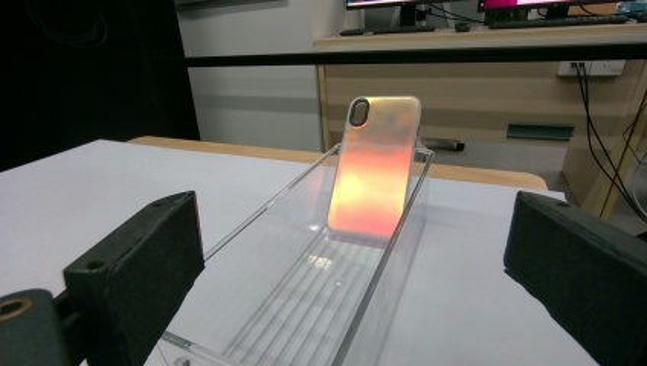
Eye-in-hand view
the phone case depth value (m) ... 0.329
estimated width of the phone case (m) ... 0.068
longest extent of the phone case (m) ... 0.138
